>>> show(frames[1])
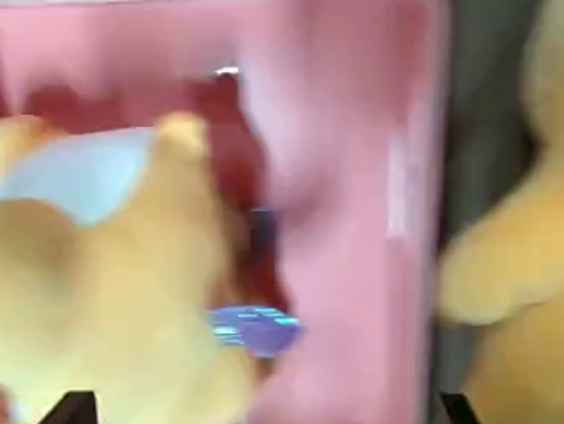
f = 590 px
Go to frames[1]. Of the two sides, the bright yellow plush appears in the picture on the left.
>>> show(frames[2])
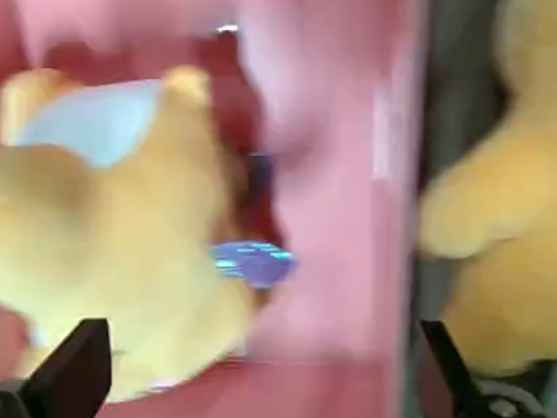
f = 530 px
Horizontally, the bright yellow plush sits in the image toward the left.
